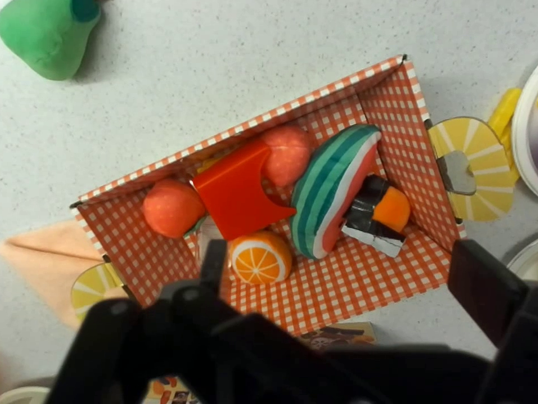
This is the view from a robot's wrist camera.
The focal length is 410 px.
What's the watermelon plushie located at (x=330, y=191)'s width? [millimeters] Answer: 47 mm
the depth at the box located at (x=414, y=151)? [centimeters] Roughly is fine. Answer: 32 cm
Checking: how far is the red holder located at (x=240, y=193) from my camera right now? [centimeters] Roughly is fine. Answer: 35 cm
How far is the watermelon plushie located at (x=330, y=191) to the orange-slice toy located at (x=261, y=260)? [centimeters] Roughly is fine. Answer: 9 cm
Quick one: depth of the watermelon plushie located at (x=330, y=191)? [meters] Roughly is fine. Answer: 0.34 m
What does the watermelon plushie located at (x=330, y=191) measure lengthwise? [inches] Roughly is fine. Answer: 5 in
